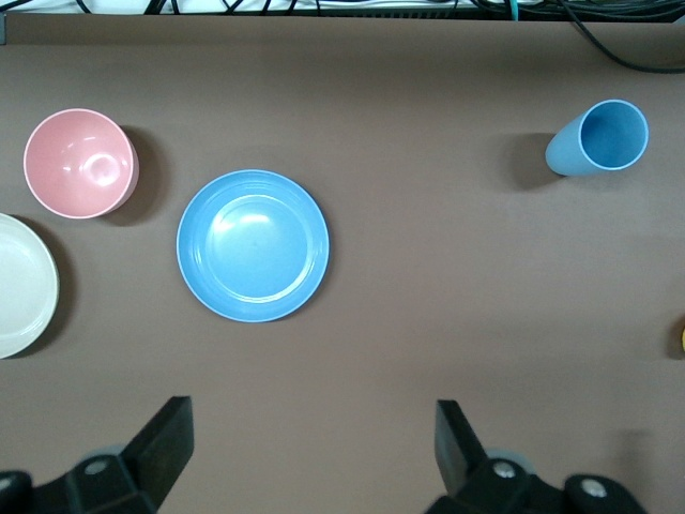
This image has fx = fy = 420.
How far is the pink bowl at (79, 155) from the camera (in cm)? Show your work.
True size ≈ 13.4 cm
Opposite edges: (30, 189), (128, 140)
Apparent size = √((128 − 30)² + (189 − 140)²) = 110 px
Depth = focal length × true size ÷ apparent size = 420 × 13.4 ÷ 110 = 51.2 cm
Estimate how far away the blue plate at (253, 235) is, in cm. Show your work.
True size ≈ 20.0 cm
Opposite edges: (177, 246), (329, 246)
Apparent size = 329 − 177 = 152 px
Depth = focal length × true size ÷ apparent size = 420 × 20.0 ÷ 152 = 55.3 cm
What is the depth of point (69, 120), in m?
0.514
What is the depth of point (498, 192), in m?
0.559
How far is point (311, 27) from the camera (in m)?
0.555
